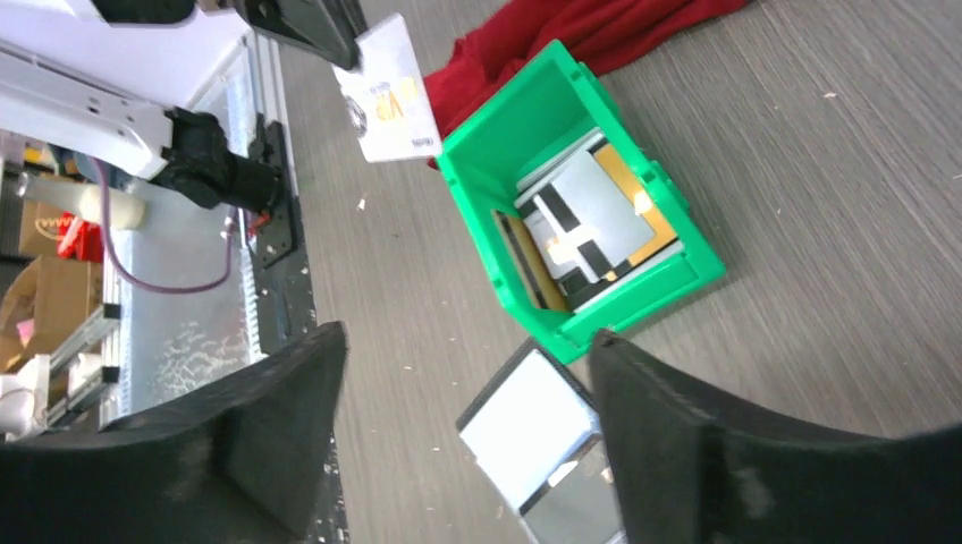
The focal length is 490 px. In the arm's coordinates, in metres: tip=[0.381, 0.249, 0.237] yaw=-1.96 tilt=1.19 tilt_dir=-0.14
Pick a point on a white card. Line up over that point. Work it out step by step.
White card: at (386, 93)
Spot straight below the gripper: (645, 371)
Gap right in the picture ≈ -0.052 m
Gap up in the picture ≈ 0.115 m
Picture right, in the arm's axes = (cos(yaw), sin(yaw)) = (cos(-1.96), sin(-1.96)) = (-0.379, -0.925)
Picture up, in the arm's axes = (-sin(yaw), cos(yaw)) = (0.925, -0.379)
Move = gap right × picture right + gap up × picture up = -0.052 × (-0.379, -0.925) + 0.115 × (0.925, -0.379) = (0.126, 0.005) m
Target = tip + move = (0.381, 0.249) + (0.126, 0.005) = (0.507, 0.254) m
Distance to move = √(0.126² + 0.005²) = 0.126 m
Lined up to begin with (within 0.02 m)? 0.126 ≥ 0.02, so no
